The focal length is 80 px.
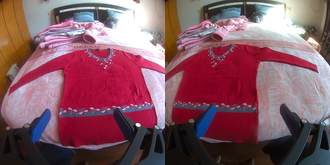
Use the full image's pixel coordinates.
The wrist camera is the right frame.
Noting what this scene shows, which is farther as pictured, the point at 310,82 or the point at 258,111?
the point at 310,82

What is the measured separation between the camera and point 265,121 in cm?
22.5

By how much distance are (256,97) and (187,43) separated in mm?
761

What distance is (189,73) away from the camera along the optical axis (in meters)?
0.35

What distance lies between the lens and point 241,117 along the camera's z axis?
0.23 metres

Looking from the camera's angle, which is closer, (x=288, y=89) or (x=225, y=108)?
(x=225, y=108)

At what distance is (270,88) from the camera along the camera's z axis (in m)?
0.30

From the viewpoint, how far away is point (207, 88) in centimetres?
30.1

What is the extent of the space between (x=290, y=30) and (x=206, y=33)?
1.18 metres

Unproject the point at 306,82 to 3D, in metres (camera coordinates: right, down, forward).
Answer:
(0.302, 0.000, 0.317)

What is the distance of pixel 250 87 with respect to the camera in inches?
11.96

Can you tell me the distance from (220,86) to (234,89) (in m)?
0.06

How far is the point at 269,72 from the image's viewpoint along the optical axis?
356 mm

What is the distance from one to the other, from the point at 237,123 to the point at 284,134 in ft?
0.55

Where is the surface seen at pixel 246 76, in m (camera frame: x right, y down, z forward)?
(-0.006, -0.028, 0.336)

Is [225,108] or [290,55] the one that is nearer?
[225,108]

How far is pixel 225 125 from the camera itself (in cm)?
21.6
